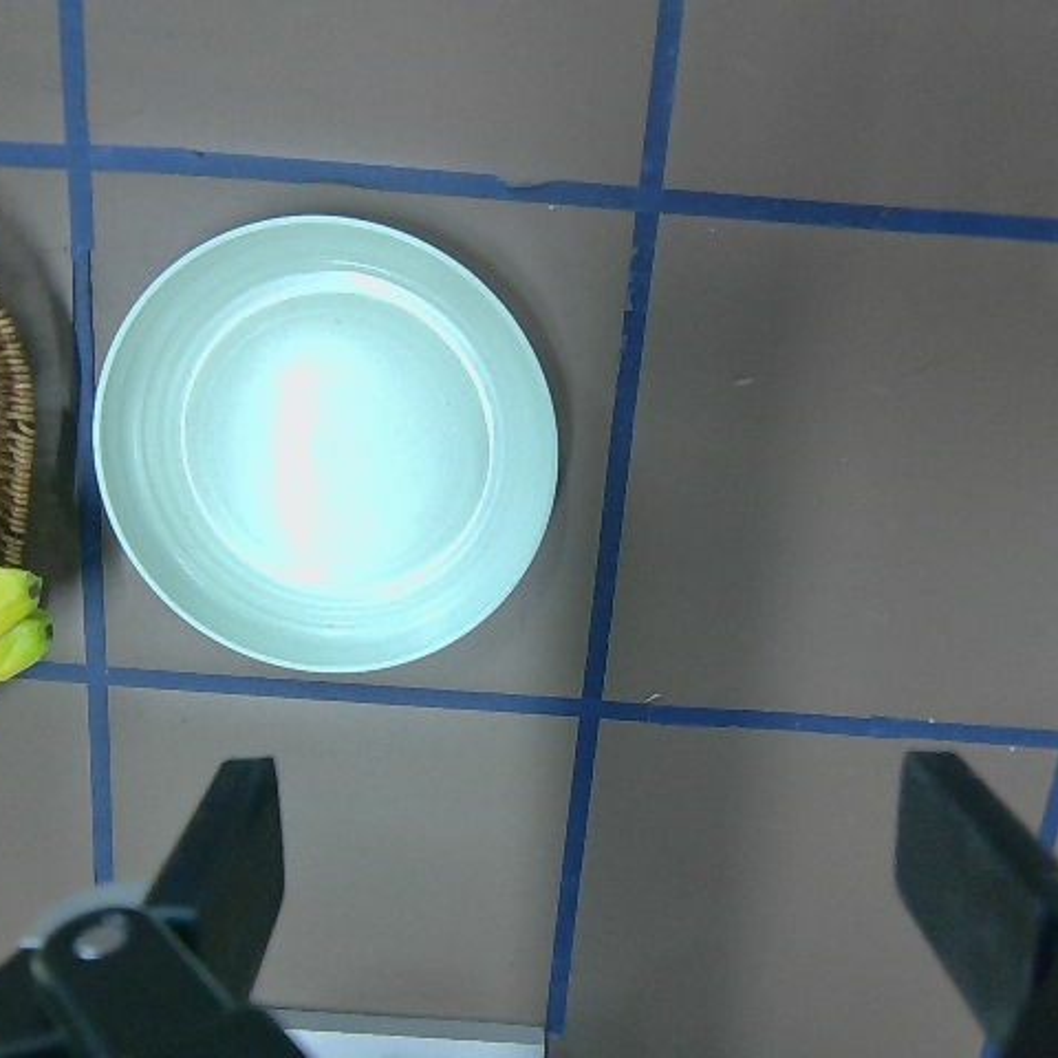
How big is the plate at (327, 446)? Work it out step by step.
True size ≈ 19.6 cm
Opposite edges: (95, 444), (556, 444)
Size in the image = 556 - 95 = 461 px
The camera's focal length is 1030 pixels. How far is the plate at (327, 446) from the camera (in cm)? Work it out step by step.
Distance from the camera = focal length · true size / size in the image = 1030 · 19.6 / 461 = 43.8 cm
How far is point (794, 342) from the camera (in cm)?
45.0
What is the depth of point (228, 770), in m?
0.139
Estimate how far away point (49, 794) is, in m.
0.515
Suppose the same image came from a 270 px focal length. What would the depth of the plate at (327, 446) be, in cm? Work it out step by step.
Distance from the camera = focal length · true size / size in the image = 270 · 19.6 / 461 = 11.5 cm
